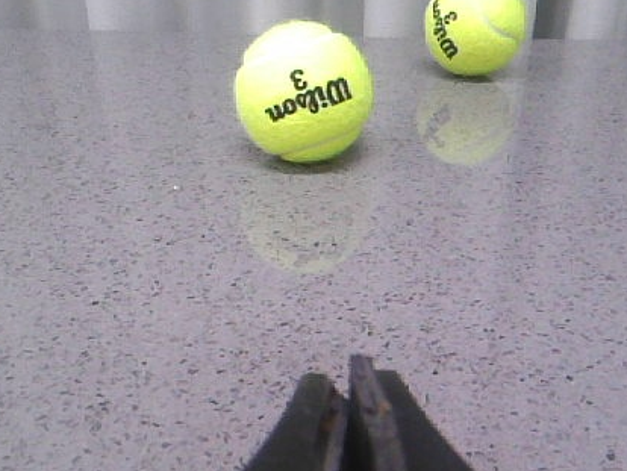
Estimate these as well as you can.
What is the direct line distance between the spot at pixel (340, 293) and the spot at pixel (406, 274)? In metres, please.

Roughly 0.029 metres.

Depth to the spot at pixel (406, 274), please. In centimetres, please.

Maybe 28.2 centimetres.

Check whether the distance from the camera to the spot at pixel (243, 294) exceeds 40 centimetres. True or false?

false

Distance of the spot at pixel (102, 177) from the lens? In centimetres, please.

Roughly 36.5 centimetres.

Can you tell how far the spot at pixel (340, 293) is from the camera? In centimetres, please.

Somewhere near 27.0 centimetres.

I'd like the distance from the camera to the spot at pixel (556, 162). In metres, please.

0.383 metres or so.

